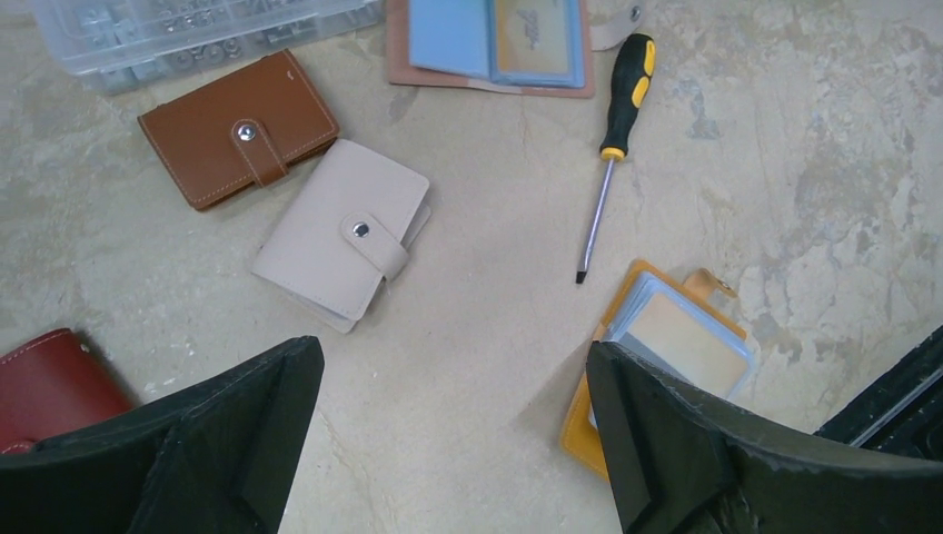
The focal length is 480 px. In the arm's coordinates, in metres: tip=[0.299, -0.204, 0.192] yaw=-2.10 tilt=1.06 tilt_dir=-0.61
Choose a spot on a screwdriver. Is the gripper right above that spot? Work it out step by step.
Screwdriver: at (633, 69)
Going straight down, the gripper lands at: (425, 361)
Error right in the image: about 0.147 m
Error up in the image: about 0.214 m
Image right, in the arm's axes = (cos(yaw), sin(yaw)) = (cos(-2.10), sin(-2.10)) = (-0.505, -0.863)
Image up, in the arm's axes = (-sin(yaw), cos(yaw)) = (0.863, -0.505)
Move = error right * image right + error up * image up = 0.147 * (-0.505, -0.863) + 0.214 * (0.863, -0.505) = (0.110, -0.235) m
Target = tip + move = (0.299, -0.204) + (0.110, -0.235) = (0.409, -0.439) m
Distance to move = sqrt(0.110^2 + (-0.235)^2) = 0.259 m
Lined up (within 0.02 m)? 0.259 >= 0.02, so no
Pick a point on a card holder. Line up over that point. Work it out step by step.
Card holder: at (351, 223)
Going straight down, the gripper lands at: (425, 361)
Error right in the image: about -0.049 m
Error up in the image: about 0.085 m
Image right, in the arm's axes = (cos(yaw), sin(yaw)) = (cos(-2.10), sin(-2.10)) = (-0.505, -0.863)
Image up, in the arm's axes = (-sin(yaw), cos(yaw)) = (0.863, -0.505)
Move = error right * image right + error up * image up = -0.049 * (-0.505, -0.863) + 0.085 * (0.863, -0.505) = (0.098, -0.001) m
Target = tip + move = (0.299, -0.204) + (0.098, -0.001) = (0.397, -0.205) m
Distance to move = sqrt(0.098^2 + (-0.001)^2) = 0.098 m
Lined up already (within 0.02 m)? 0.098 >= 0.02, so no
